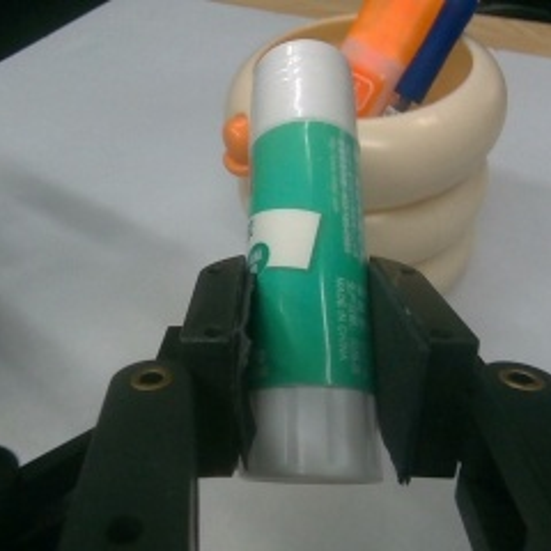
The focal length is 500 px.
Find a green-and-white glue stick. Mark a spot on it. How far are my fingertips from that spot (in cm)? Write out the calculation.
Where the fingertips would meet: at (295, 304), depth ≈ 11.2 cm
Green-and-white glue stick: at (308, 288), depth ≈ 8.1 cm
Ahead = object depth - fingertip depth = 8.1 - 11.2 = -3.1 cm
Right of the fingertips ≈ 0.0 cm
Down from the fingertips ≈ -0.4 cm
Total distance = sqrt(ahead^2 + right^2 + down^2) = sqrt((-3.1)^2 + 0.0^2 + (-0.4)^2) = 3.1 cm
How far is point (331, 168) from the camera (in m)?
0.091
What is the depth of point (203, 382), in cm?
6.8
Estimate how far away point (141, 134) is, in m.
0.353
